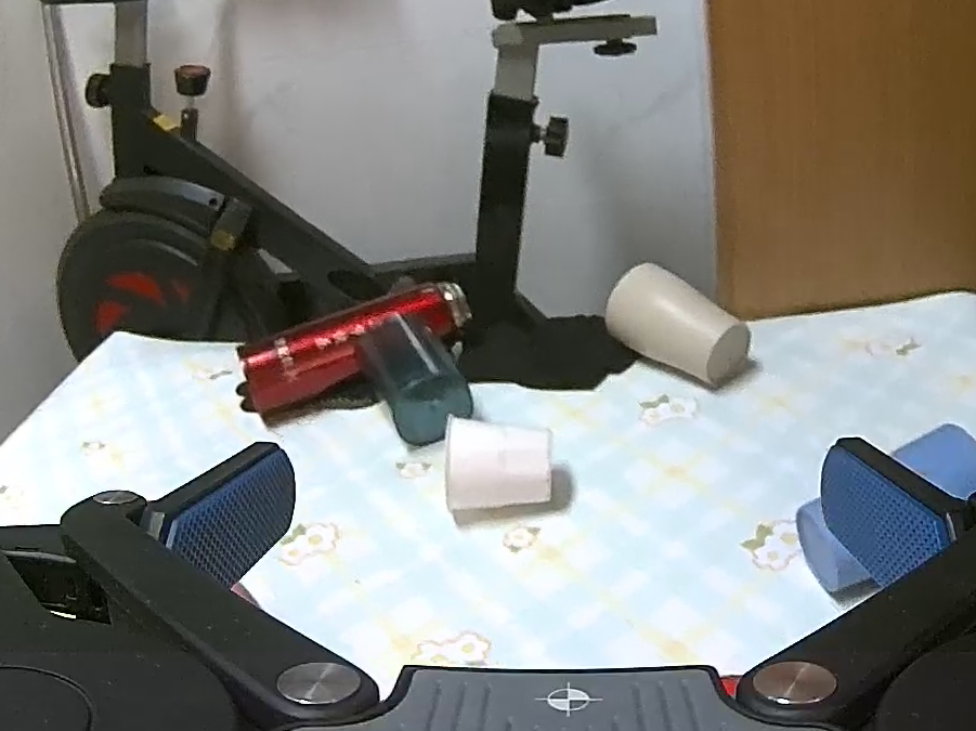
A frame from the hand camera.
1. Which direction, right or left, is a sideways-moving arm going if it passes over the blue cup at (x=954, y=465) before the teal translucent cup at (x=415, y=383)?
left
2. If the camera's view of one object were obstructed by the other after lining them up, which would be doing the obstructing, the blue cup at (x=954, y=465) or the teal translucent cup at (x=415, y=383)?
the blue cup
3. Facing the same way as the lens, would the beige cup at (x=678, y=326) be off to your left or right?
right
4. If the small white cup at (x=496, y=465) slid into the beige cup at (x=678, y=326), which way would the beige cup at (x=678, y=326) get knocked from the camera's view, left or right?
right
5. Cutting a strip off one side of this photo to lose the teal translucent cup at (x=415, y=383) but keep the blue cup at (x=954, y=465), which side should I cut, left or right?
left
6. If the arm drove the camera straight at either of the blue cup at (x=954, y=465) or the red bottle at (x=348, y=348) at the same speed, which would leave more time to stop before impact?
the red bottle
